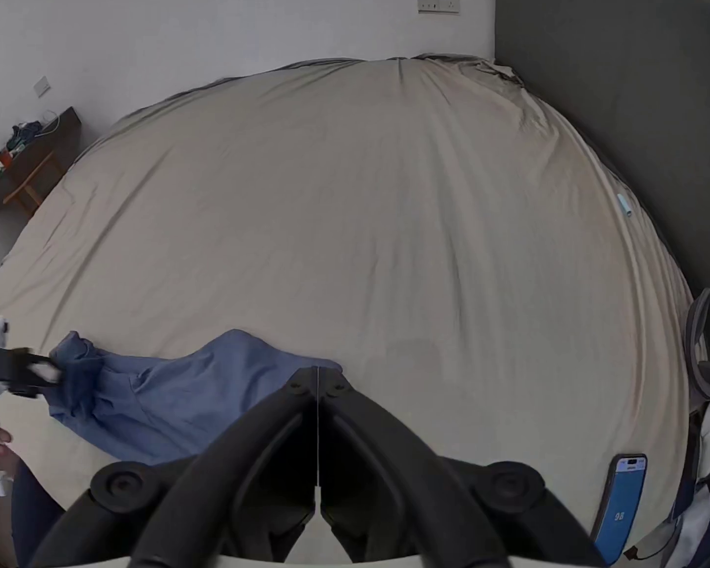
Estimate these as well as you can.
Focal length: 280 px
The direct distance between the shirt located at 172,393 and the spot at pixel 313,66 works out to 121.1 cm.
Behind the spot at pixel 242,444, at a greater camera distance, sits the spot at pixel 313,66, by 84.3 cm.
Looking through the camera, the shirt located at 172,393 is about 26.5 cm away.
